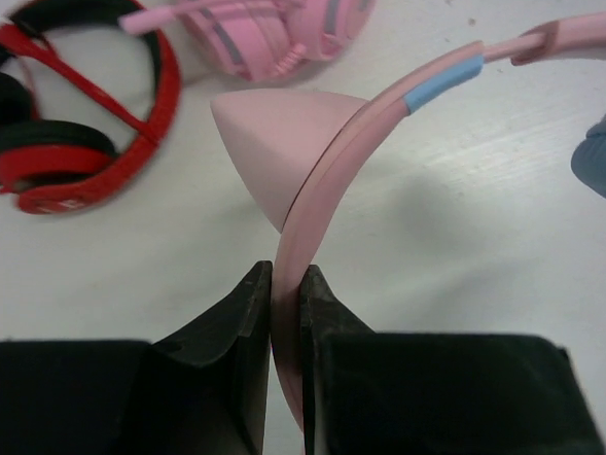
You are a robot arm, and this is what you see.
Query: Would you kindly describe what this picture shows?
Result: A dark gripper holds the curved pink band of a headset with a cat-ear-like cone on it, above a pale surface where red and black headphones and another pink item lie.
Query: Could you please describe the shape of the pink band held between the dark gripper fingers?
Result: It is a long, thin strip that curves in an arch.
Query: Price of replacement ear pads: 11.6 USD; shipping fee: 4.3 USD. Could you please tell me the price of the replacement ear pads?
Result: 11.6 USD
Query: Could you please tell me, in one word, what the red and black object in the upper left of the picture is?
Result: Headphones
Query: i need the depth for the headphones near 443,81
Result: 11.5cm
